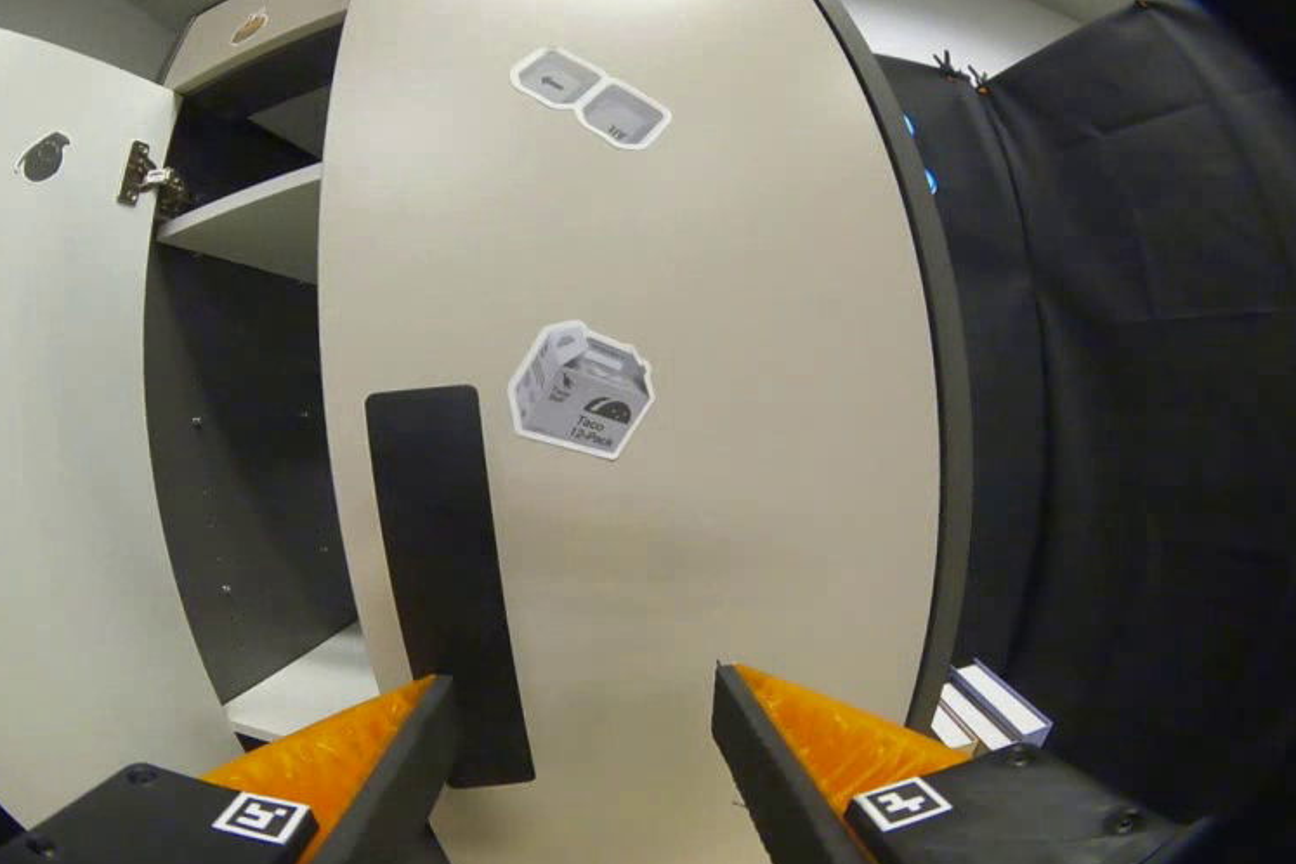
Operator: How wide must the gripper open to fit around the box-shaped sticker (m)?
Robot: 0.051
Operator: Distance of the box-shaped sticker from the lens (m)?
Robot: 0.210
